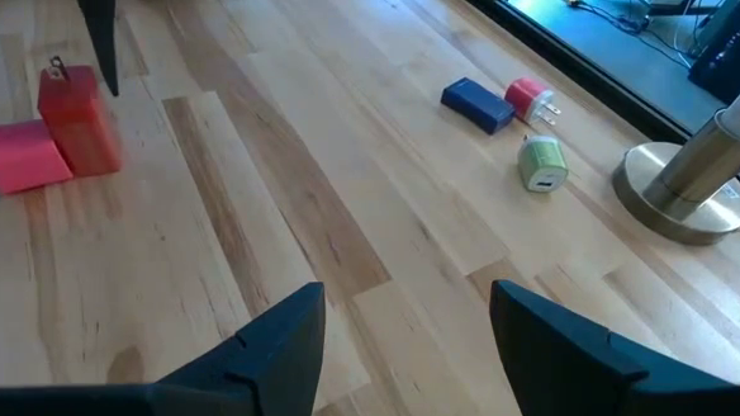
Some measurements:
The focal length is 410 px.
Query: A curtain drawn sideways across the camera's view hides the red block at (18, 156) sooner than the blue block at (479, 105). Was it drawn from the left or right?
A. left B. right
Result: A
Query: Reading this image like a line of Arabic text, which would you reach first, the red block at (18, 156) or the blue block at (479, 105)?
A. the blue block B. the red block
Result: A
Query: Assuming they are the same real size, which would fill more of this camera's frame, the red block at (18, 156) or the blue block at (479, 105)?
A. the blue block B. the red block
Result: B
